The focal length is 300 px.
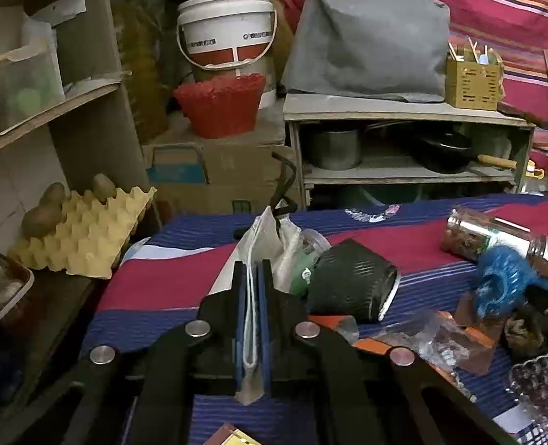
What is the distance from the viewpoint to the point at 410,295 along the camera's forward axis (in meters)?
0.30

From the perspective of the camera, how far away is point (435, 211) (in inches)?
15.64

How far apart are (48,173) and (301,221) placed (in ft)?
2.16

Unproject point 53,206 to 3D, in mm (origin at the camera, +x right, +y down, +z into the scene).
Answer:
(-491, -27, 552)

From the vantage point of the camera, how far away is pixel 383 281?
0.838ft

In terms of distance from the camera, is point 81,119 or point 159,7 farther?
point 159,7

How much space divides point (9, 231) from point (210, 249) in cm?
52.3

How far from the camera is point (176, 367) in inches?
2.46

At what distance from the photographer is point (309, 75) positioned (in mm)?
824

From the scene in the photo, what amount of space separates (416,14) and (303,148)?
0.51 meters

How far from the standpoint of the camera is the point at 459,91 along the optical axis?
2.136 ft

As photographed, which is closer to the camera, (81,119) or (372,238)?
(372,238)

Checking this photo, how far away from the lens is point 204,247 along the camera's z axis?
0.38 m

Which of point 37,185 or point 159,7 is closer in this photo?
point 37,185

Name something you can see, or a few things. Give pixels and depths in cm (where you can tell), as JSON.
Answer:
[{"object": "white plastic bag", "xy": [259, 237]}, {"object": "egg tray", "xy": [89, 237], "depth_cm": 52.6}, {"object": "blue bag", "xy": [498, 276], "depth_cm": 21.4}, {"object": "white bucket", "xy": [227, 30], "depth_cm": 71.3}, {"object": "low cabinet", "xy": [399, 139], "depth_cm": 89.4}]

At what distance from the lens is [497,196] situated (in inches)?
15.54

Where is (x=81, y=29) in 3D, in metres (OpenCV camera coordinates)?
(-0.410, -0.410, 0.459)

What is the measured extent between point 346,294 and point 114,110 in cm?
59.8
